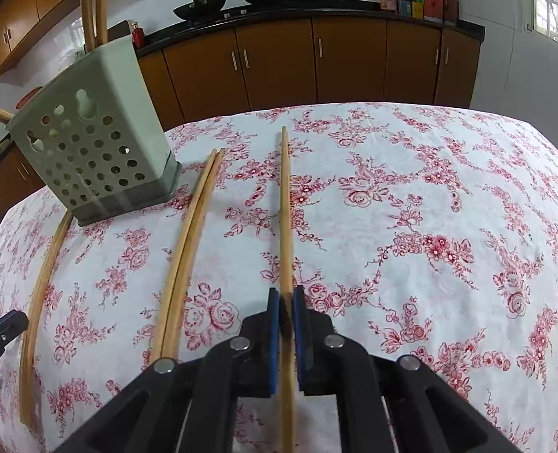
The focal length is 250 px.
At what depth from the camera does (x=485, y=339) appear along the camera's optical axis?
91 millimetres

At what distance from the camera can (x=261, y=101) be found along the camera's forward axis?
1228 millimetres

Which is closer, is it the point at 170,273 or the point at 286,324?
the point at 286,324

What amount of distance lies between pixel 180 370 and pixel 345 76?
1439 millimetres

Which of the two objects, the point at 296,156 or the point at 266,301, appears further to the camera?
the point at 296,156

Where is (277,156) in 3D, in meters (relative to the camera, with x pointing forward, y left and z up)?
(0.220, 0.002, 0.065)

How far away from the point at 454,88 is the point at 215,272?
183.1 centimetres

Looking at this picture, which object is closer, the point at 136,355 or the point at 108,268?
the point at 136,355

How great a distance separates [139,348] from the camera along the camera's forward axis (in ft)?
0.385

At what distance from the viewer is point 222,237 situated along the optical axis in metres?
0.165

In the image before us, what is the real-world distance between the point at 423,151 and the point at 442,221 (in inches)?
3.71

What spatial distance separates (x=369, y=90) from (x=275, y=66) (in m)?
0.556

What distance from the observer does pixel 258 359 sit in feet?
0.243

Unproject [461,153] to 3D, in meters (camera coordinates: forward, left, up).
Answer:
(0.204, -0.198, 0.082)

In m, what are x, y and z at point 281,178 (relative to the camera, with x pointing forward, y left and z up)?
(0.197, -0.002, 0.039)

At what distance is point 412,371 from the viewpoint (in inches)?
2.29

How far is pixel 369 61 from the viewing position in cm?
106.1

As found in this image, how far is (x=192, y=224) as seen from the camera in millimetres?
172

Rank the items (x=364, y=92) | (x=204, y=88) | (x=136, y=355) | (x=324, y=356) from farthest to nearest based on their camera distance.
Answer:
(x=364, y=92)
(x=204, y=88)
(x=136, y=355)
(x=324, y=356)

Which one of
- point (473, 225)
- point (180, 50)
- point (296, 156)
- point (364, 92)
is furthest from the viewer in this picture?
point (364, 92)

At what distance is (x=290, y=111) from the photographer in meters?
0.283

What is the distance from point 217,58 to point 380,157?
3.921 ft

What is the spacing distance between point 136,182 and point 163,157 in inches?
1.27
